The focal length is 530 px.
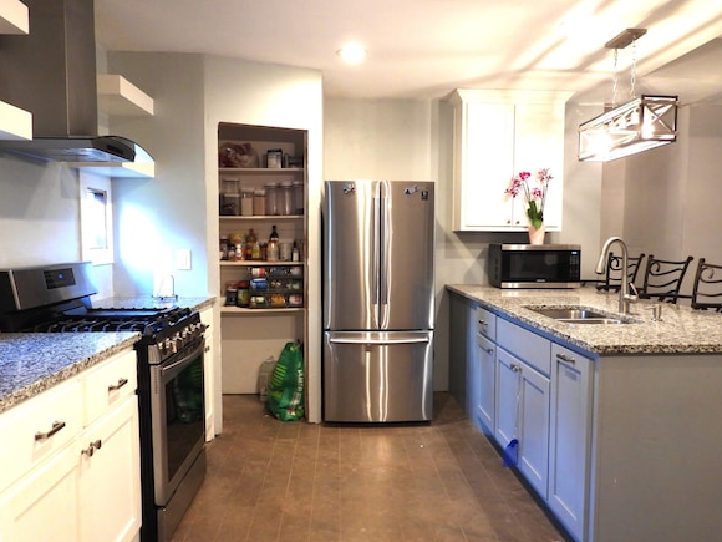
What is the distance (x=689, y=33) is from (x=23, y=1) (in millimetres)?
3184

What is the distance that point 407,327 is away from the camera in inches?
140

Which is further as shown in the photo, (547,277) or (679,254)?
(679,254)

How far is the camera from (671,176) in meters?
4.97

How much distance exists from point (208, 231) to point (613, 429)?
247cm

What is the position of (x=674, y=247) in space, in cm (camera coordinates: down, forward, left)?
(-22, 491, -294)

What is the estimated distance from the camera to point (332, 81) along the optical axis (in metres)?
3.75

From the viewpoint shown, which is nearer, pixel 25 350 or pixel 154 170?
pixel 25 350

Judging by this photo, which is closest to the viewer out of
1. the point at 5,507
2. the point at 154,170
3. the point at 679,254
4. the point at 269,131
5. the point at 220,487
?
the point at 5,507

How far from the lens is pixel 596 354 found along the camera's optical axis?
187 cm

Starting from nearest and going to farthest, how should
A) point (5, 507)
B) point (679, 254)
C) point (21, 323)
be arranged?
point (5, 507), point (21, 323), point (679, 254)

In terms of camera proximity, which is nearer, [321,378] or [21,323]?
[21,323]

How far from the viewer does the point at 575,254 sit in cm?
378

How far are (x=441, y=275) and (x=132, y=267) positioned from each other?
227cm

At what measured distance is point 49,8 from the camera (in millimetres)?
2248

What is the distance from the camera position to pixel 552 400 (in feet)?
7.45

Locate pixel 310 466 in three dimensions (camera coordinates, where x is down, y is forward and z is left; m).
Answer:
(1.09, 2.95, 0.28)

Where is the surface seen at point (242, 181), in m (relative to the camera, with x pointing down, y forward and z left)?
(-0.69, 4.11, 0.91)

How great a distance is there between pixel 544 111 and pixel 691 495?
2.88m

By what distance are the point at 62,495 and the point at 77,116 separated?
1.57m

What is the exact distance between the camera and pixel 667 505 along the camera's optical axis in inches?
74.2

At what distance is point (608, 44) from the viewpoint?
2.87 m

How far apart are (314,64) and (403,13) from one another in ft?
3.11
